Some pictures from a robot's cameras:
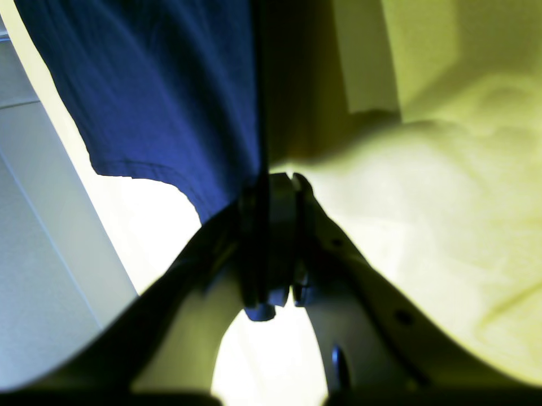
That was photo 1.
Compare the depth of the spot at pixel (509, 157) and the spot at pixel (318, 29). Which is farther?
spot at pixel (318, 29)

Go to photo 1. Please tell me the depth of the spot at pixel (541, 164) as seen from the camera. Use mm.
110

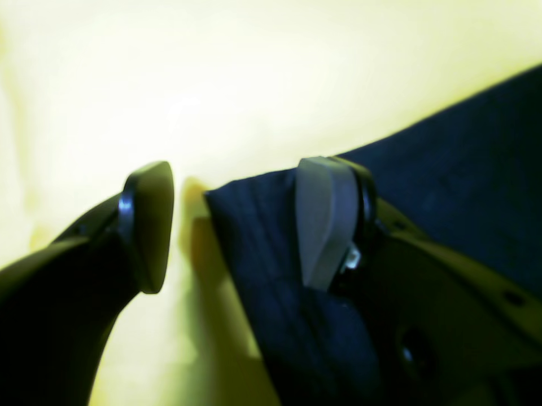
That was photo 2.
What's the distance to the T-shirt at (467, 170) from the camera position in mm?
126

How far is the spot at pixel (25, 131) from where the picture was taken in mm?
135

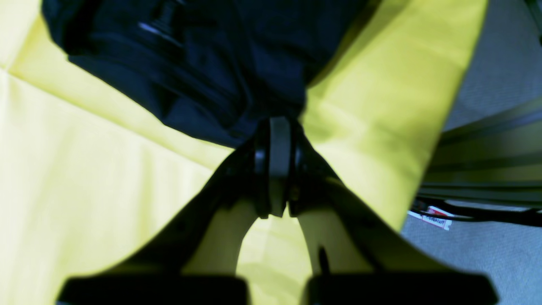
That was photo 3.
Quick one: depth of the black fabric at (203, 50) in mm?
202

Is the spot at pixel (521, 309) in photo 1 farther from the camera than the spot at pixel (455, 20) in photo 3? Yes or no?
no

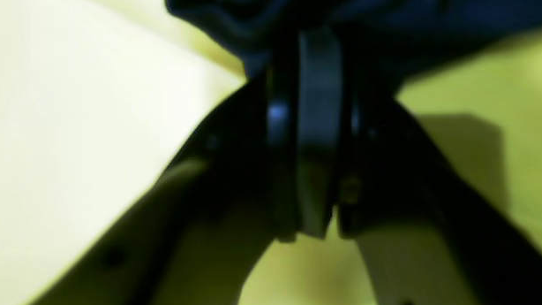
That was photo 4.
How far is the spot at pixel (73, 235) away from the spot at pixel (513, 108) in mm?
122

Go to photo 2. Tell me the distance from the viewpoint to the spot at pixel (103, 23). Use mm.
141

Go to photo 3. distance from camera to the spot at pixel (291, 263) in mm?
177

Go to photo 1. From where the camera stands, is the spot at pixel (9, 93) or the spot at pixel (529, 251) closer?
spot at pixel (529, 251)

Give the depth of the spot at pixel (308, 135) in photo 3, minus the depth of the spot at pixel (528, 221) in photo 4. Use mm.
77

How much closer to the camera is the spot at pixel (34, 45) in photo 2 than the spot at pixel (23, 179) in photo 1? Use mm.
411

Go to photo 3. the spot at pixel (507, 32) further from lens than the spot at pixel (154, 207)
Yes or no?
yes

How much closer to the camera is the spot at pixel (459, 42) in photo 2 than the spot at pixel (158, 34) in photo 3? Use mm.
75

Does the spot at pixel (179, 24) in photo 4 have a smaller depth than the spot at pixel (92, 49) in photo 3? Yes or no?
yes

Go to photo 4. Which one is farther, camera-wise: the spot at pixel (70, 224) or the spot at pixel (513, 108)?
spot at pixel (70, 224)

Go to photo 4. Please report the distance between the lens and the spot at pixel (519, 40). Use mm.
109

